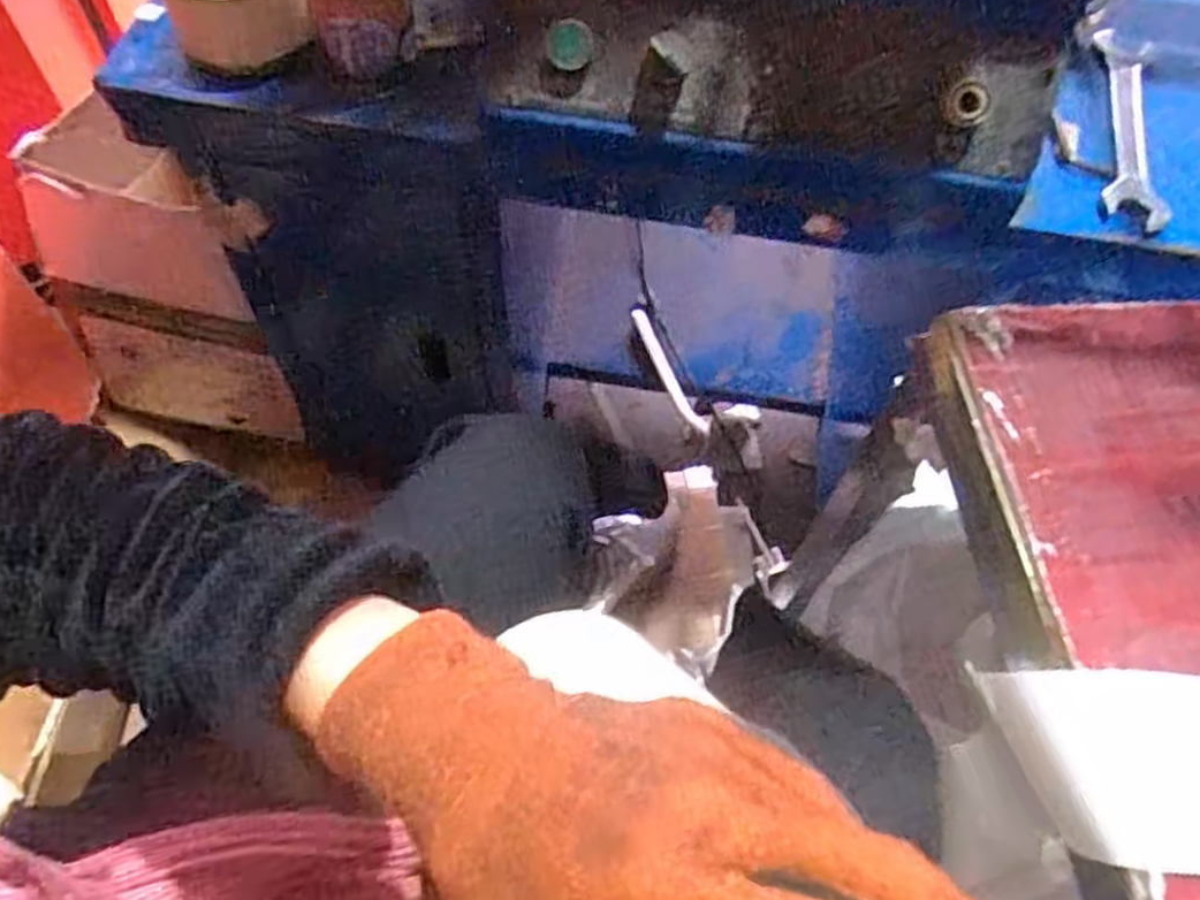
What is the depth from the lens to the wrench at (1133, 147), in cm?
61.5
